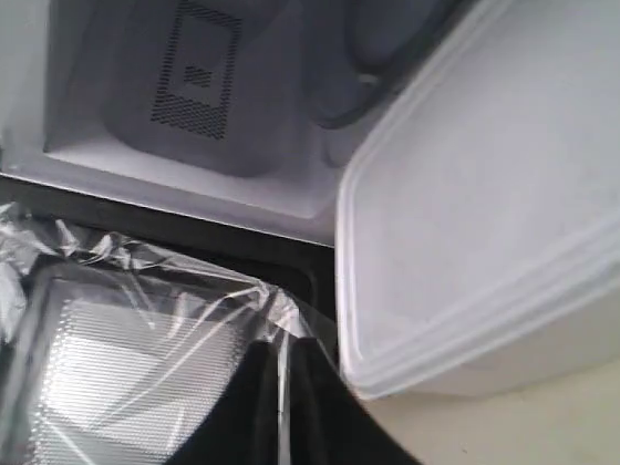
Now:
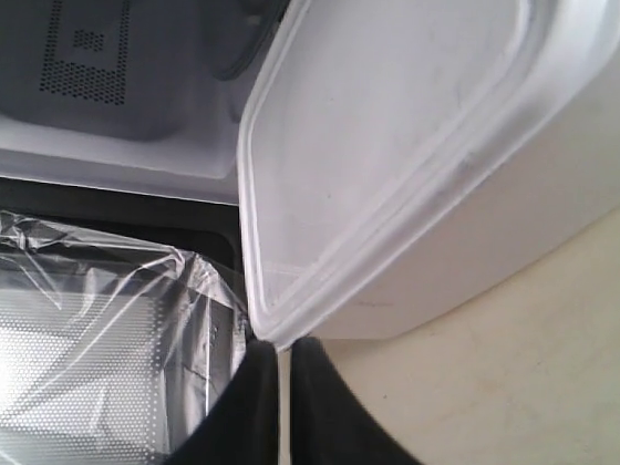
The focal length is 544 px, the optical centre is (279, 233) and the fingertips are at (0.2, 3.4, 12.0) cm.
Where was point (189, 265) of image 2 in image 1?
[272, 298]
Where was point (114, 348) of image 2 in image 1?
[196, 371]
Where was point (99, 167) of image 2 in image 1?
[196, 198]
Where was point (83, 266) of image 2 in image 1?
[176, 290]
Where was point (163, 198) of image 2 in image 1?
[252, 232]
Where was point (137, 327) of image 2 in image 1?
[219, 352]
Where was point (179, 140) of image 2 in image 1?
[273, 178]
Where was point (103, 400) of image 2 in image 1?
[182, 420]
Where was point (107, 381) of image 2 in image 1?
[187, 402]
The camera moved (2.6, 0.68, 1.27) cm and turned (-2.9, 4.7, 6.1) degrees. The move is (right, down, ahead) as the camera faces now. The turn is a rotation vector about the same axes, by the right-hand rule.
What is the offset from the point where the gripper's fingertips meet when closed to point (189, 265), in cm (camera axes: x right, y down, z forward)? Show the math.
Match in image 1: (272, 298)
Lens distortion: small
With the camera's turn undone = (272, 298) rotated by (2.9, -4.7, -6.1) degrees = (233, 273)
Shift in x = 233 - 189 = 44 px
Pixels from centre = 233 - 279 = -46 px
Depth = (focal length × move right - pixels from centre × move ahead) / shift = (544 × 2.6 - (-46) × 1.27) / 44 = (1414.4 - (-58.42)) / 44 = 1472.82 / 44 = 33.5 cm
Right of the camera = (x - centre x) × depth / focal length = (189 - 279) × 33.5 / 544 = -5.5 cm
Down from the camera = (y - centre y) × depth / focal length = (265 - 233) × 33.5 / 544 = 2.0 cm
From the fingertips = (right, down, depth) - fingertips = (-5.5, 2.0, 33.5) - (0.2, 3.4, 12.0) = (-5.7, -1.4, 21.5) cm
Is that point where the fingertips would close? no
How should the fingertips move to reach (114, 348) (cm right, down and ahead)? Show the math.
Match in image 1: (196, 371)
Lens distortion: small
With the camera's turn undone = (196, 371) rotated by (2.9, -4.7, -6.1) degrees = (165, 354)
Shift in x = 165 - 114 = 51 px
Pixels from centre = 165 - 279 = -114 px
Depth = (focal length × move right - pixels from centre × move ahead) / shift = (544 × 2.6 - (-114) × 1.27) / 51 = (1414.4 - (-144.78)) / 51 = 1559.18 / 51 = 30.6 cm
Right of the camera = (x - centre x) × depth / focal length = (114 - 279) × 30.6 / 544 = -9.3 cm
Down from the camera = (y - centre y) × depth / focal length = (348 - 233) × 30.6 / 544 = 6.5 cm
From the fingertips = (right, down, depth) - fingertips = (-9.3, 6.5, 30.6) - (0.2, 3.4, 12.0) = (-9.5, 3.1, 18.6) cm
Is that point where the fingertips would close? no
